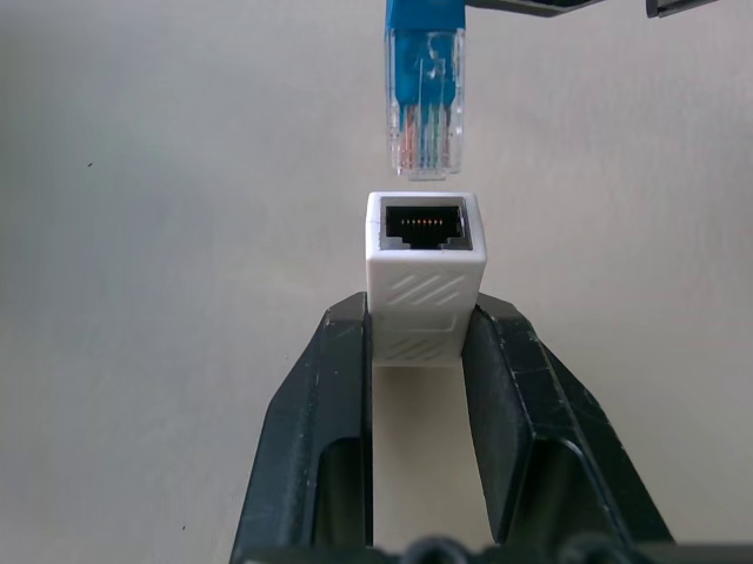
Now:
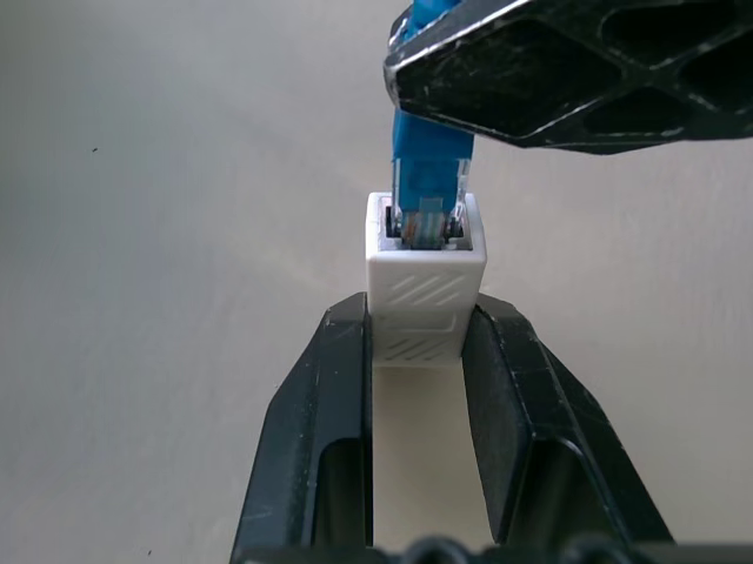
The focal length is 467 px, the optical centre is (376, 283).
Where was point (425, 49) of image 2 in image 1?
out of view
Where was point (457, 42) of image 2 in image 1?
out of view
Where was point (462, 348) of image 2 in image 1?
on the gripper
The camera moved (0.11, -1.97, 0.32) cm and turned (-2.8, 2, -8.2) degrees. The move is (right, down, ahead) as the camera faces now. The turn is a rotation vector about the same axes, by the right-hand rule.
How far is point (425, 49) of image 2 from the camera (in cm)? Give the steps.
In image 1: out of view, so can't triangulate
Depth ≈ 5.8 cm
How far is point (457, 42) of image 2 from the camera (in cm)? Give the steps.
In image 1: out of view, so can't triangulate
Depth ≈ 5.6 cm
